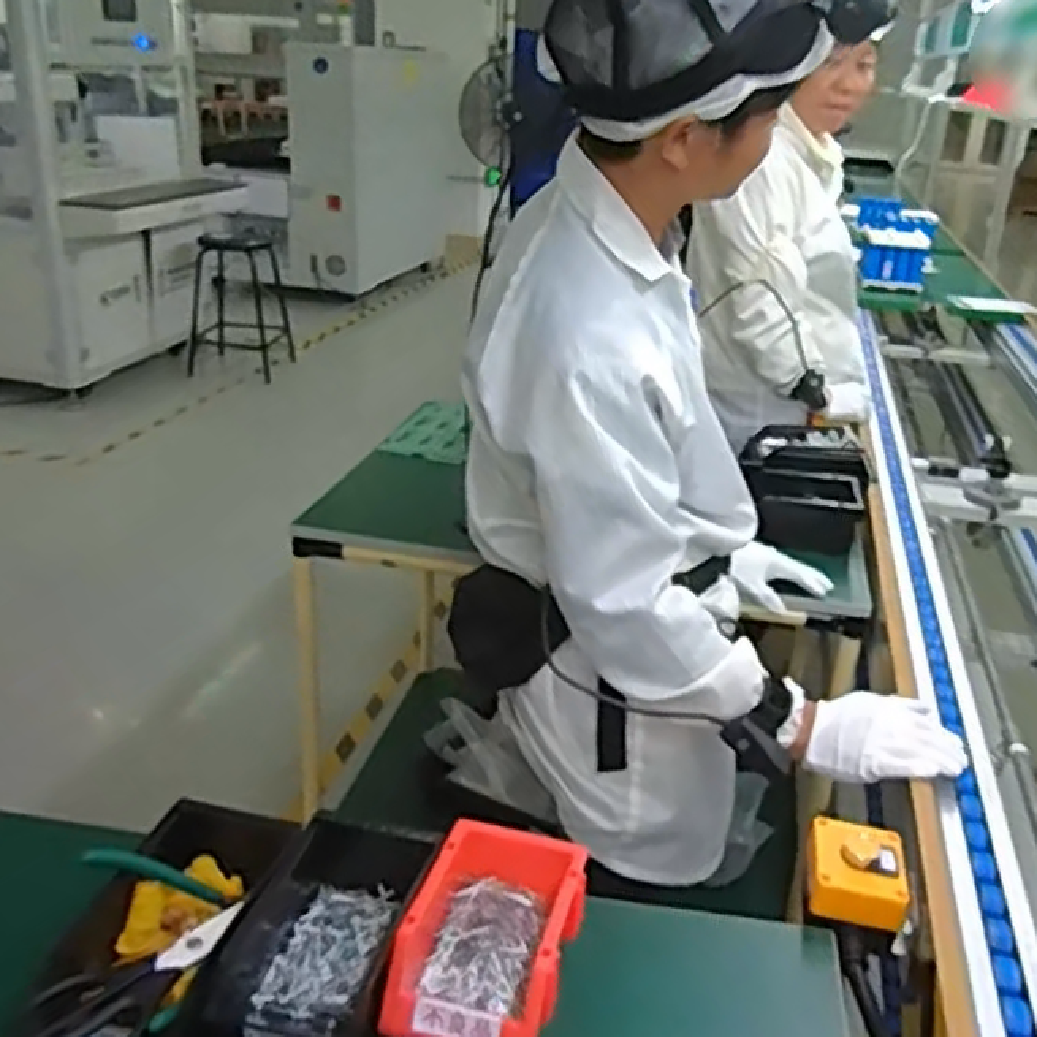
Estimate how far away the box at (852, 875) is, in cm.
85.5
